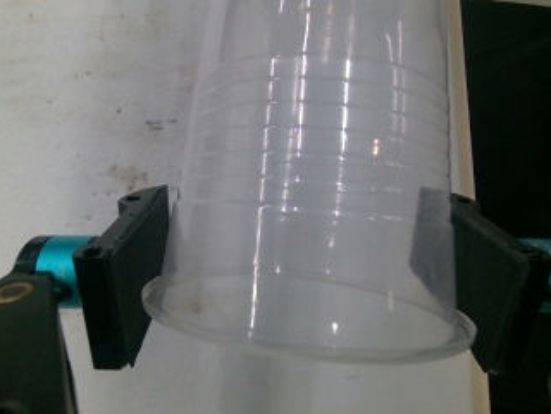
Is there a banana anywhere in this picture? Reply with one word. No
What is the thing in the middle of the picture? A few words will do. A clear plastic cup
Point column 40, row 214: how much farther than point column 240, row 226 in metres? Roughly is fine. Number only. 0.11
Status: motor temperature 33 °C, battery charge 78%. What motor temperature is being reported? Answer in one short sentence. The motor temperature is 33 °C.
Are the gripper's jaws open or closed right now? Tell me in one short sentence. The gripper's jaws are open, with a wide gap between them.
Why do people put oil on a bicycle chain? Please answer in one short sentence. Oil reduces friction and wear so the chain runs smoothly.
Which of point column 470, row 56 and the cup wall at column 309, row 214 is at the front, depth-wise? cup wall at column 309, row 214
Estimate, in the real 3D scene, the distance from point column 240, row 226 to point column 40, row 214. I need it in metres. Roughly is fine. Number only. 0.16
